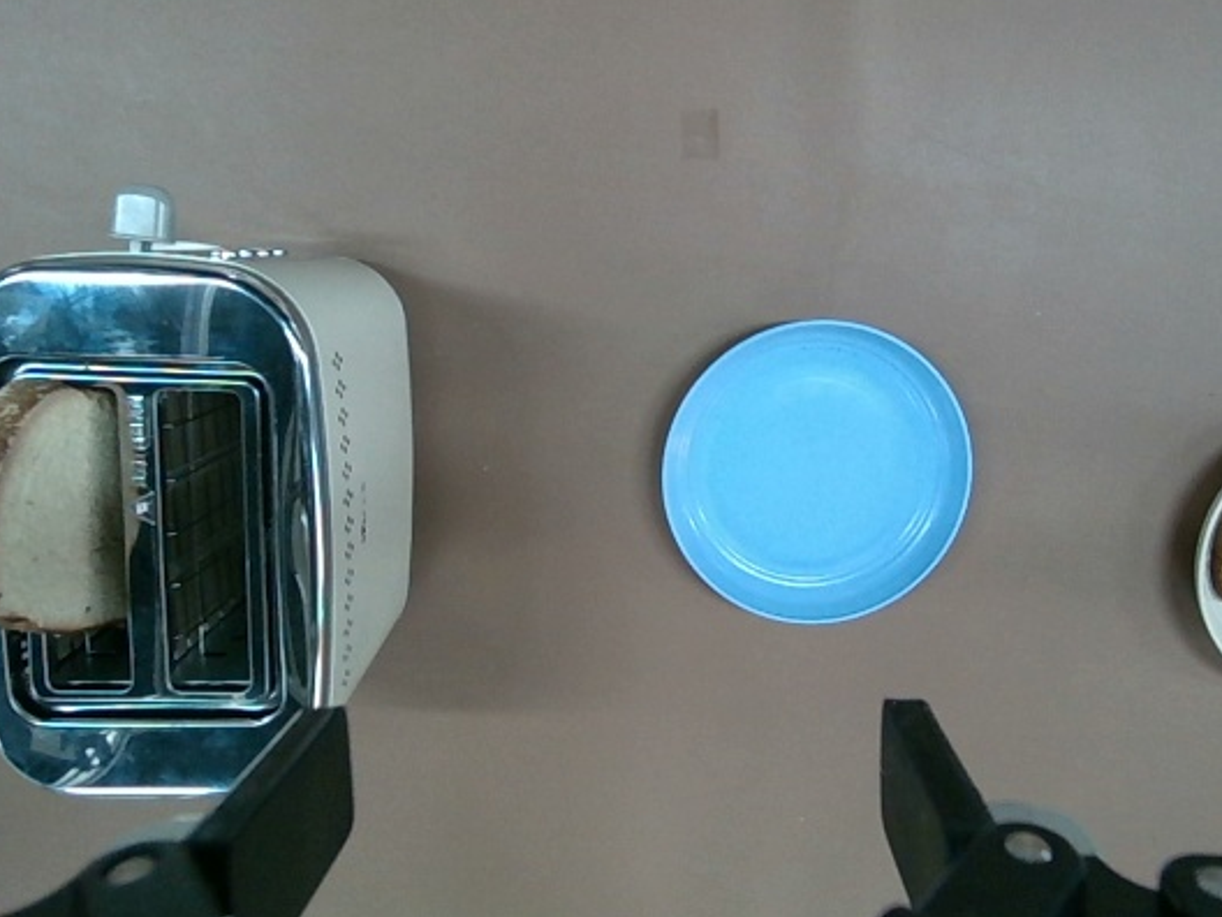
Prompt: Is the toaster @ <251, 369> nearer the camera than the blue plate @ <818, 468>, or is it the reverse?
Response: The toaster.

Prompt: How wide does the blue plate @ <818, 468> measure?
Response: 19.8cm.

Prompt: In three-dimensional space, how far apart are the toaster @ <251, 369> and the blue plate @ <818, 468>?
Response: 34.6cm.

